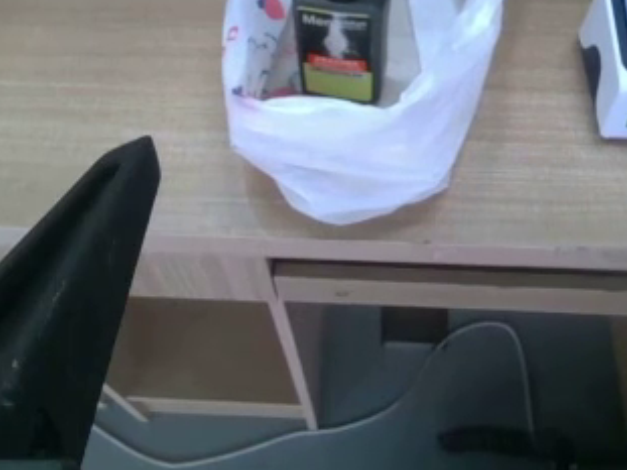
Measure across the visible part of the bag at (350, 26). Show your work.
Physical span ≈ 18.5 cm
Opposite edges: (227, 3), (493, 53)
Span in the image = √((493 - 227)² + (53 - 3)²) = 271 px
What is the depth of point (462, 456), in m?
1.03
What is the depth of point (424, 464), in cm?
102.5
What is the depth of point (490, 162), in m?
0.48
